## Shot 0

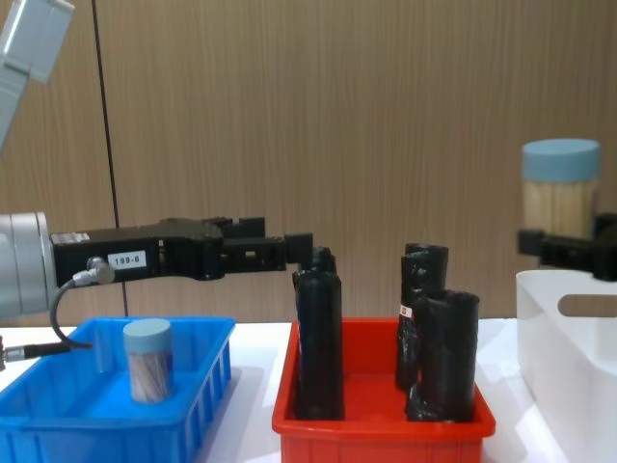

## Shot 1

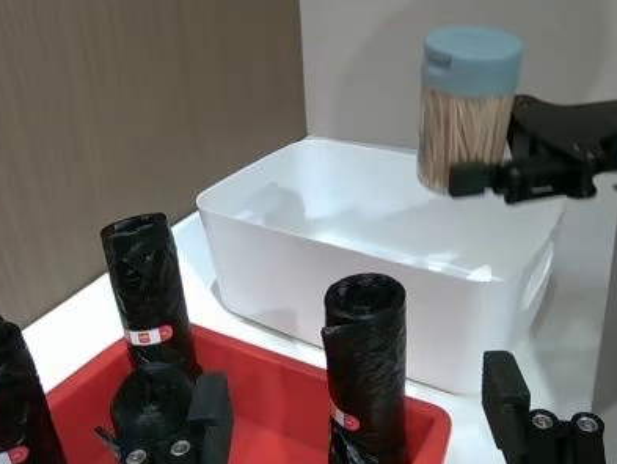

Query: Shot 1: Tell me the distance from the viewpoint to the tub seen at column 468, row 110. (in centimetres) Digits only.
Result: 30.6
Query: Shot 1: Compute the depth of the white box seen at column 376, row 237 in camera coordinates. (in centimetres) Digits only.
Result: 69.5
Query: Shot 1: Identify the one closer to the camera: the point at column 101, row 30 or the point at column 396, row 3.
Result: point at column 101, row 30
